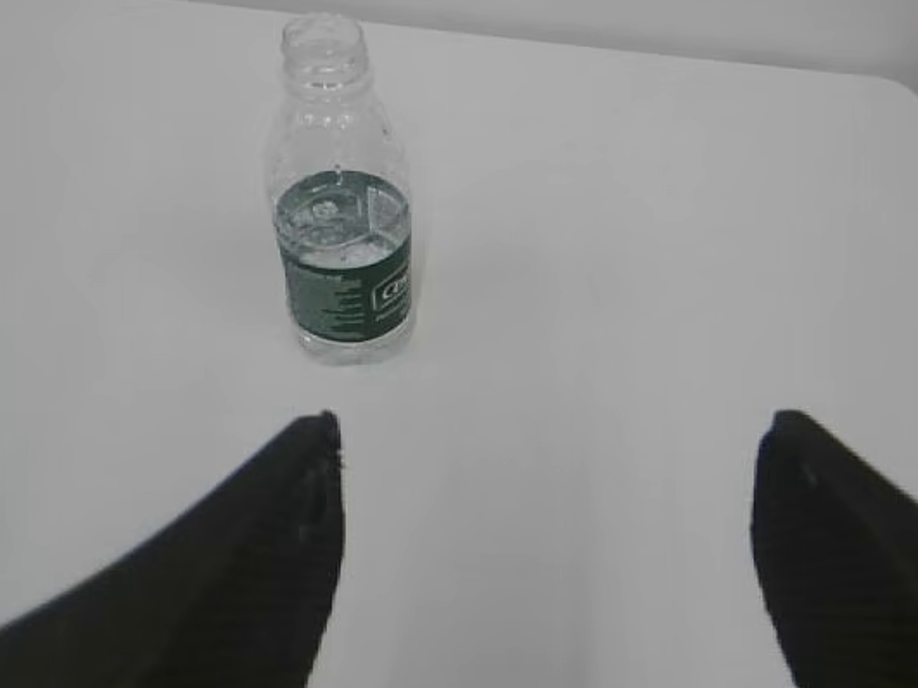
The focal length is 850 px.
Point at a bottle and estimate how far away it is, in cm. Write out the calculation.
Pixel: (334, 158)
Endpoints: (267, 193), (407, 184)
Size in pixels = √((407 - 267)² + (193 - 184)²) = 140 px
Actual size ≈ 5.6 cm
Depth = focal length · actual size / size in pixels = 850 · 5.6 / 140 = 34.0 cm
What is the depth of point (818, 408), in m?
0.429
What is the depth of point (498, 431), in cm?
40.1
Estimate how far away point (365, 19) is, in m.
0.614
